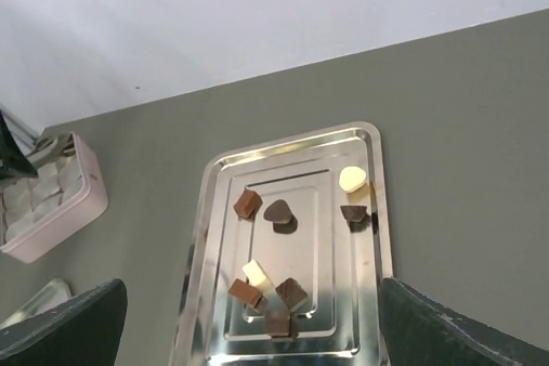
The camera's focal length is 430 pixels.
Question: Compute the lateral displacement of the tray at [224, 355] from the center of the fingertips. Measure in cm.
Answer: 3.8 cm left

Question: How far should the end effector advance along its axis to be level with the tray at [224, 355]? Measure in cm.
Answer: approx. 11.9 cm

